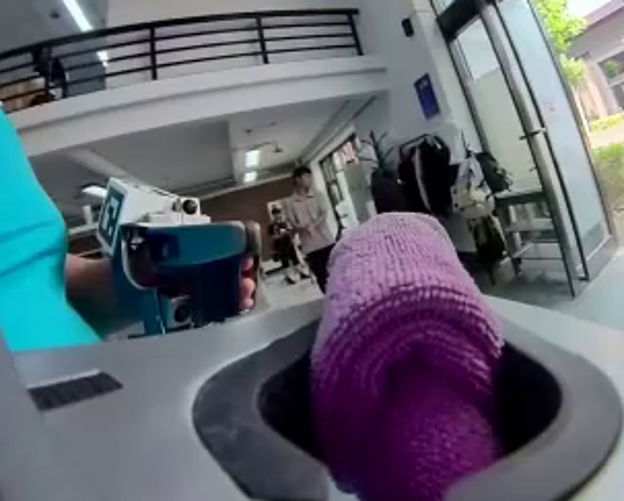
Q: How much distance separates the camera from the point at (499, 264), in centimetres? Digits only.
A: 266.8
